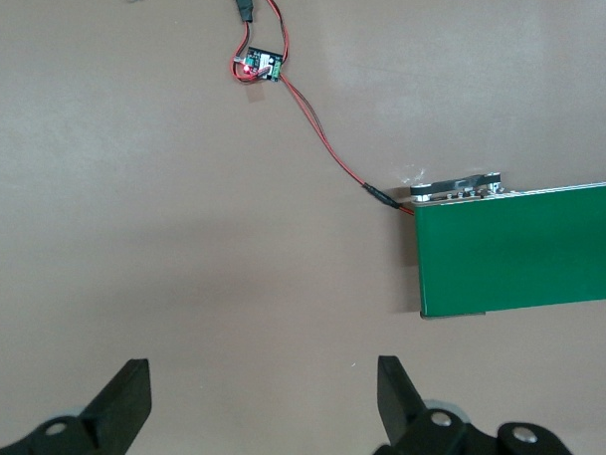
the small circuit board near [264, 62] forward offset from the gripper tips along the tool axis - 37.5 centimeters
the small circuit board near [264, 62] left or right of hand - left
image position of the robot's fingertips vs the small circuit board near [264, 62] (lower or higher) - lower
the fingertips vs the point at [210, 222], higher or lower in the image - lower
